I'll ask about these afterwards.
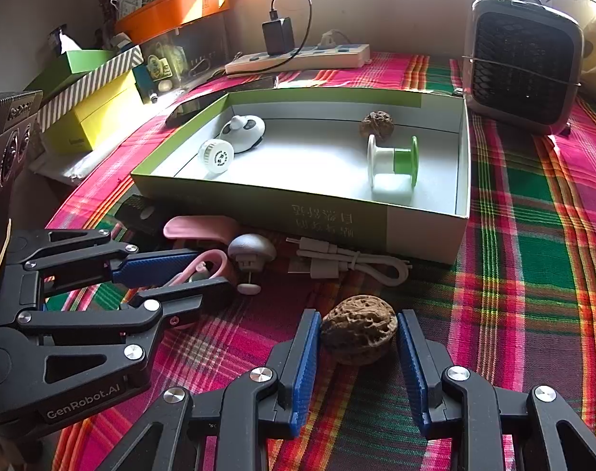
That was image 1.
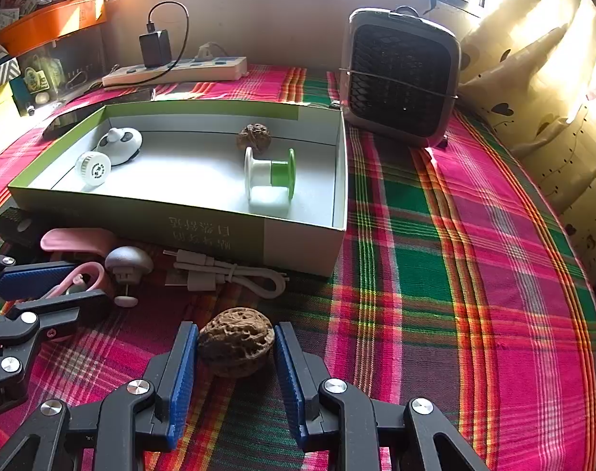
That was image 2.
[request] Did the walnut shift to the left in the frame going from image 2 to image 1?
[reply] no
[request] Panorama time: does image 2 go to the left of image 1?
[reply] no
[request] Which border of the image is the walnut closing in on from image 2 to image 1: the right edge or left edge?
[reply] right edge
